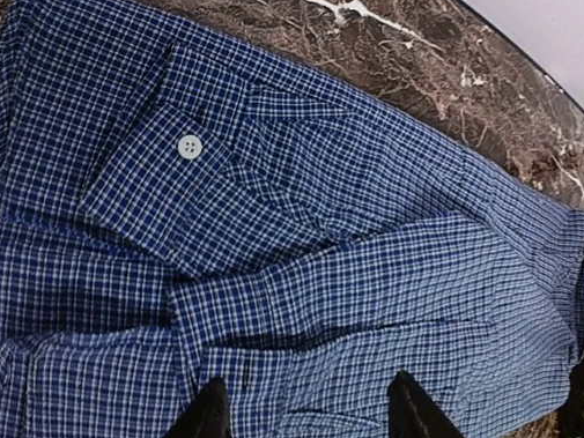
For horizontal centring in the photo, must the white button near (189,146) travel left or right?
Answer:
right
quick one: does the cloth near (312,250) move right or left to get to the white button near (189,146)?
Answer:
left
Relative to the white button near (189,146), is the cloth near (312,250) up or down in the image?
Answer:
down
